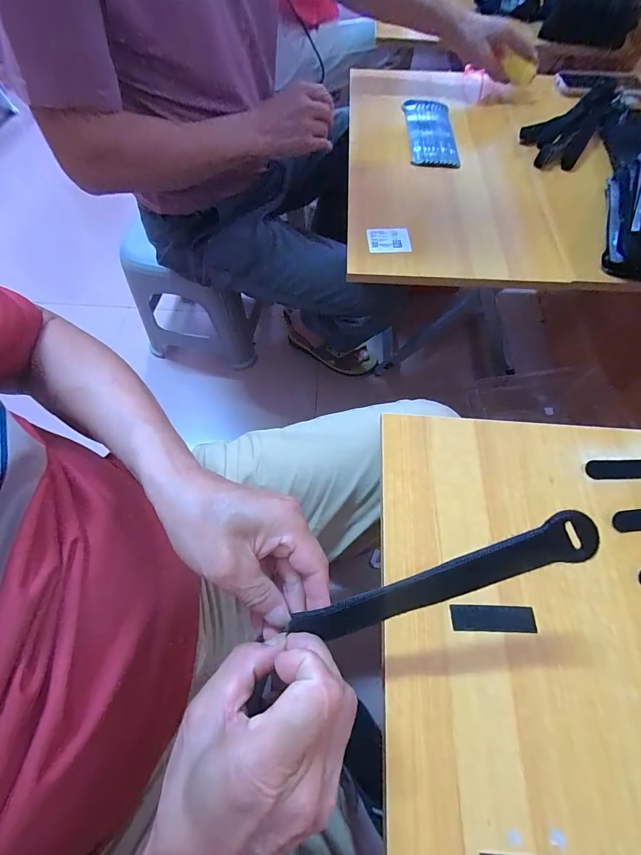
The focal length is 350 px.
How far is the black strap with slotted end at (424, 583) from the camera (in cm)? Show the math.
Endpoints: (287, 625), (596, 530)
Physical size ~ 19.8 cm
Size in the image = sqrt((596 - 287)**2 + (625 - 530)**2) = 323 px
Depth = focal length * physical size / size in the image = 350 * 19.8 / 323 = 21.5 cm
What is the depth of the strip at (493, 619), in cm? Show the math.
Endpoints: (450, 617), (535, 620)
Physical size ~ 7.0 cm
Size in the image = sqrt((535 - 450)**2 + (620 - 617)**2) = 85 px
Depth = focal length * physical size / size in the image = 350 * 7.0 / 85 = 28.8 cm
